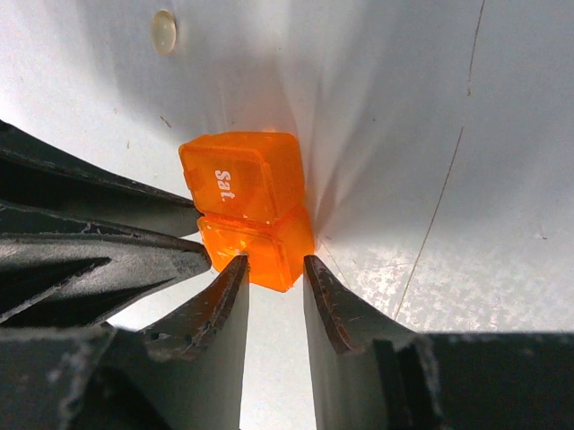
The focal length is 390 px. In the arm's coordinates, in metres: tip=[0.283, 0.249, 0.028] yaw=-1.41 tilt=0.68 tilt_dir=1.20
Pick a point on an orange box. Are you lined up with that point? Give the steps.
Orange box: pixel (242, 165)
Where the gripper would land if lowered straight down: (277, 260)
Gap right in the image ≈ -0.006 m
Gap up in the image ≈ 0.043 m
Image right, in the arm's axes = (cos(yaw), sin(yaw)) = (cos(-1.41), sin(-1.41)) = (0.160, -0.987)
Image up, in the arm's axes = (-sin(yaw), cos(yaw)) = (0.987, 0.160)
Move = gap right * image right + gap up * image up = -0.006 * (0.160, -0.987) + 0.043 * (0.987, 0.160) = (0.041, 0.013) m
New position = tip + move = (0.283, 0.249) + (0.041, 0.013) = (0.324, 0.262) m
Distance to move = sqrt(0.041^2 + 0.013^2) = 0.043 m
Lined up (within 0.02 m)? 0.043 >= 0.02, so no
